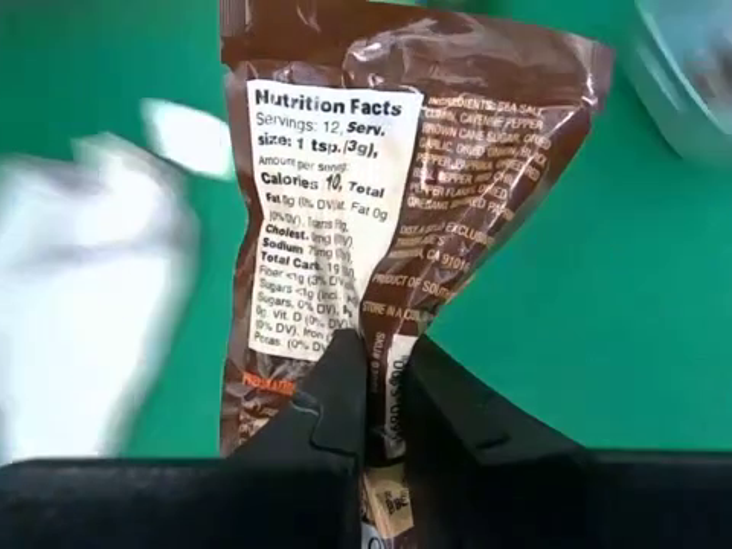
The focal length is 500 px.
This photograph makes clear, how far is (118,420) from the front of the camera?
308mm

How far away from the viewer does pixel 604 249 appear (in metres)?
0.285

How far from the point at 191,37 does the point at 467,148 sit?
1.061 feet

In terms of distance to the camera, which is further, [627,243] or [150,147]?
[150,147]

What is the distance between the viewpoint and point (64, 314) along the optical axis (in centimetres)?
30.4

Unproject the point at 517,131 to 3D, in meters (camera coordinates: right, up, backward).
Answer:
(0.028, 0.027, -0.094)

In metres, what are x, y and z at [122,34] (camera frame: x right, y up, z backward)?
(-0.181, 0.178, -0.356)

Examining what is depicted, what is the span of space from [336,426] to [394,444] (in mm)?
30

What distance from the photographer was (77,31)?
0.362 metres

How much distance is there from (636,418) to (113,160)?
0.343 metres

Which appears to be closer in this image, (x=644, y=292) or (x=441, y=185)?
(x=441, y=185)

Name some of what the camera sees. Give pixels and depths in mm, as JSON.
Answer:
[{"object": "brown spice packet", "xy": [372, 199], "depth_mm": 100}]

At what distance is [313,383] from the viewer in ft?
0.255

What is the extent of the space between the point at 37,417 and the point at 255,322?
277 millimetres

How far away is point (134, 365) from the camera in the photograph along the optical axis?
12.18 inches

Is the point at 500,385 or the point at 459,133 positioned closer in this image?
the point at 459,133

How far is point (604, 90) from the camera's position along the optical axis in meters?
0.093

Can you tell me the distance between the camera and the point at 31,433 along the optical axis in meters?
0.304
